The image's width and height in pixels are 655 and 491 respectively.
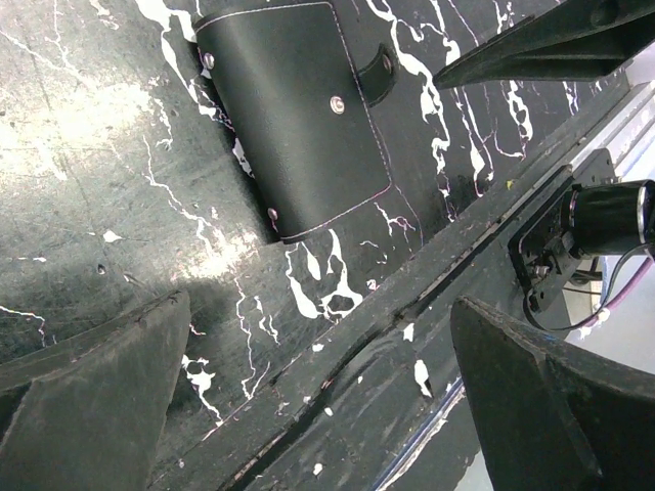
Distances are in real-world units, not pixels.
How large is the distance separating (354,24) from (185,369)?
0.684 feet

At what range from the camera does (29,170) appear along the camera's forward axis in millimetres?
159

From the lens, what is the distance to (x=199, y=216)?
197 mm

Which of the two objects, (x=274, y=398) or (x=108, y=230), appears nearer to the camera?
(x=108, y=230)

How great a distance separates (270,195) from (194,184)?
0.034m

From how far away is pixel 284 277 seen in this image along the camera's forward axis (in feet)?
0.733

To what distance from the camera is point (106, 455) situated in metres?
0.093

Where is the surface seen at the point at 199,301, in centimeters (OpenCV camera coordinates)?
(-5.7, 2.5, 19.6)

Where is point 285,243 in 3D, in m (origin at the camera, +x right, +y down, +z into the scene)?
(-0.020, -0.001, 0.213)

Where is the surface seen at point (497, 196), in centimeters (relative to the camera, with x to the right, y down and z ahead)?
(13.2, -3.8, 34.4)

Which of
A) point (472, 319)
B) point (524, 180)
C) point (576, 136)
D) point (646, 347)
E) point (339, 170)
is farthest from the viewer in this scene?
point (646, 347)

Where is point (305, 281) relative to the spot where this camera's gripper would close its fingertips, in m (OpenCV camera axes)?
(-0.008, 0.000, 0.082)

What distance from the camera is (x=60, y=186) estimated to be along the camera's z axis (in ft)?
0.542

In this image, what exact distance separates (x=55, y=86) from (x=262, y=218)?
99 millimetres

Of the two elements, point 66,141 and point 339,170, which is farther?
point 339,170

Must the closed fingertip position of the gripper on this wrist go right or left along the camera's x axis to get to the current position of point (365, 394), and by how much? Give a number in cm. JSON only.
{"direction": "right", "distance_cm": 2.6}

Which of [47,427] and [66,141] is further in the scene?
[66,141]

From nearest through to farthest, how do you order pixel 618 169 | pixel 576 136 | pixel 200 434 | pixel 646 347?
pixel 200 434
pixel 576 136
pixel 618 169
pixel 646 347

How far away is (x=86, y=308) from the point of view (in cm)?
16.9

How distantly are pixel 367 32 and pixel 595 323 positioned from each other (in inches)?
13.99

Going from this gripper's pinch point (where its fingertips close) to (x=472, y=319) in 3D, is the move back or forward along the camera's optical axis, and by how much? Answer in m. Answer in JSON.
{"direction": "back", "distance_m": 0.019}

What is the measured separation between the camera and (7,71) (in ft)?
0.513

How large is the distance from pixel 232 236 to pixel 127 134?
6.2 cm

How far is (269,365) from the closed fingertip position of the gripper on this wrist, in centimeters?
8.2

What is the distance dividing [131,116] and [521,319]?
0.315 metres

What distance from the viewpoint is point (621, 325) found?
1.544 ft

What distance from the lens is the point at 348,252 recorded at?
249 mm
